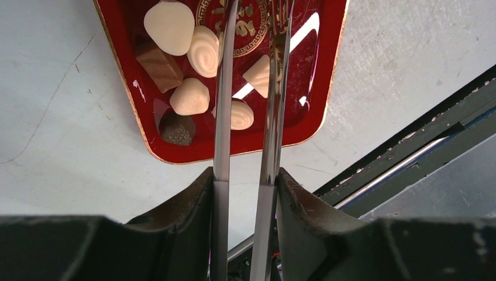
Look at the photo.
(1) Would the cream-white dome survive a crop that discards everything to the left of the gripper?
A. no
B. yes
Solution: A
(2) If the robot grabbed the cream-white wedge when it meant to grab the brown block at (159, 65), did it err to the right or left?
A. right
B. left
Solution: A
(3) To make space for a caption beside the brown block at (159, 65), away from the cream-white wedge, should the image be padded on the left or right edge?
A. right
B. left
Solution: B
